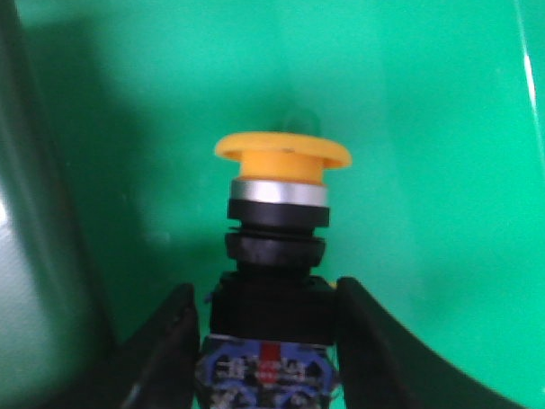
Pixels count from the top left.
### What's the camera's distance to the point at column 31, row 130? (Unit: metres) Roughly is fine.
roughly 0.10 m

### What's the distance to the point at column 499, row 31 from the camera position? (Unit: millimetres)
roughly 172 mm

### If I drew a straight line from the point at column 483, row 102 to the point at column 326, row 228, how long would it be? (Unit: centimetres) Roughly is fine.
roughly 8 cm

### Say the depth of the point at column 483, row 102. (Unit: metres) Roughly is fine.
roughly 0.17 m

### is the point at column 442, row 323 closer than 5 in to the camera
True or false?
false

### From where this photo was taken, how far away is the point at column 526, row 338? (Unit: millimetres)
roughly 182 mm

